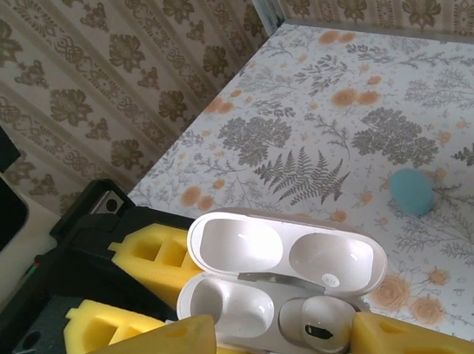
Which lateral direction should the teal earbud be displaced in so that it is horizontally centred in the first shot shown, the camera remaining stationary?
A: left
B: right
A
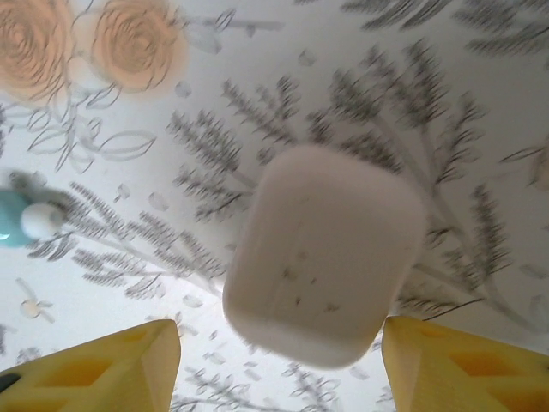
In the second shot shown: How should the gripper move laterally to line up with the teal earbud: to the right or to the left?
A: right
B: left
B
